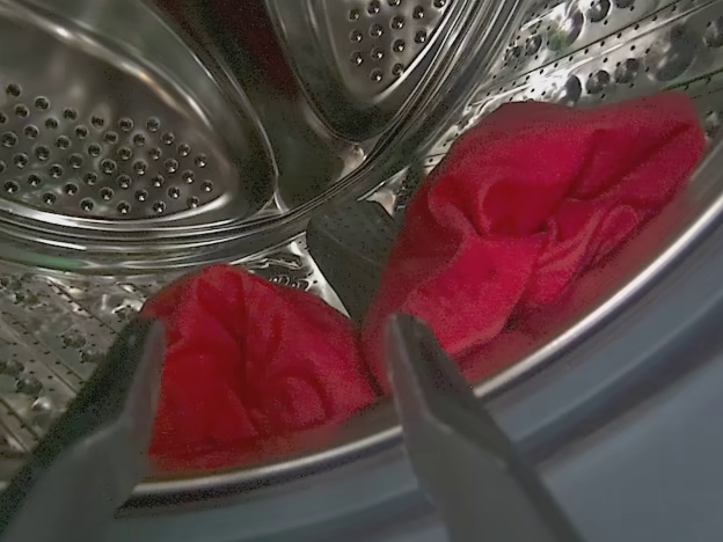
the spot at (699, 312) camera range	18.1 cm.
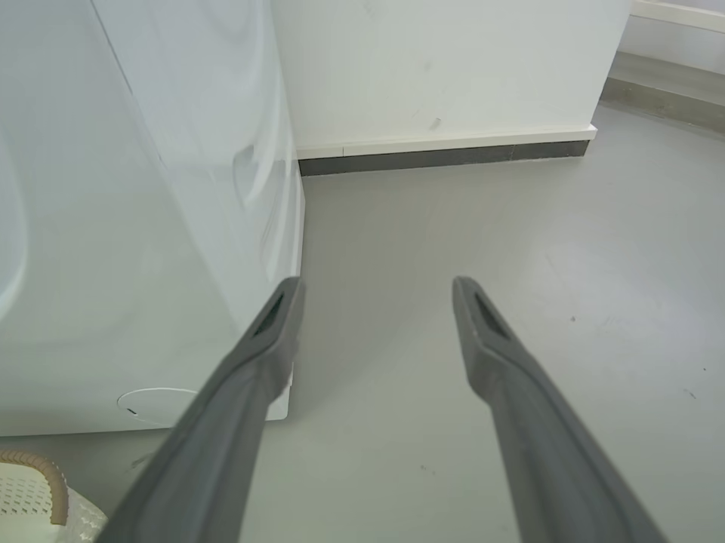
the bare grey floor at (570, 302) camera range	59.5 cm.
